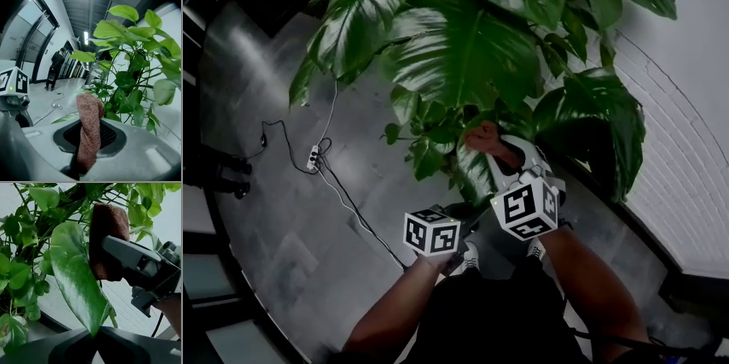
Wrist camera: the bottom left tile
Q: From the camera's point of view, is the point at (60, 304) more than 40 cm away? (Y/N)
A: Y
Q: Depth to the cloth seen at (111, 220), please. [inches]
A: Looks like 4.5 in.
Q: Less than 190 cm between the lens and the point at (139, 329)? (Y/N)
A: Y
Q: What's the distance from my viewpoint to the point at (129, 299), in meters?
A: It's roughly 0.784 m from the lens.
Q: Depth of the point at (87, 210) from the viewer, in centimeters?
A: Depth: 25.9 cm.
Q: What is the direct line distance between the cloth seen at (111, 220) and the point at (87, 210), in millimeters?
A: That's roughly 203 mm.
